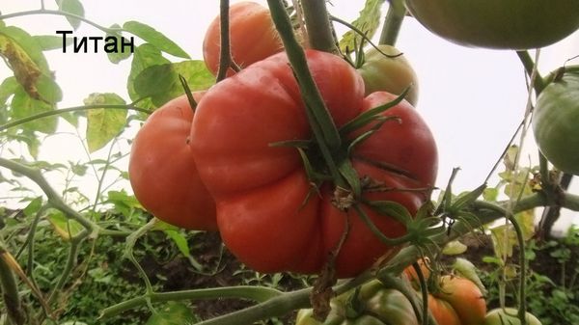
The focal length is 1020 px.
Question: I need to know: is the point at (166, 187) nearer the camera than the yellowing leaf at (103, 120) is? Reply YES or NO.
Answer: YES

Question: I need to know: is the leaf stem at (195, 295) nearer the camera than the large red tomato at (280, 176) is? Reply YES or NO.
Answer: NO

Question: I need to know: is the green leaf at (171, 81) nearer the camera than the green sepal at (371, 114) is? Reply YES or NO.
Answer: NO

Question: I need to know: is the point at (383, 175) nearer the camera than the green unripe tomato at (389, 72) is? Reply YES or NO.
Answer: YES

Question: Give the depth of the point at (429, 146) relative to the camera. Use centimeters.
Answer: I'd estimate 47.2 centimeters.

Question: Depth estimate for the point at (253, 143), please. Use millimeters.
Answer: I'd estimate 455 millimeters.

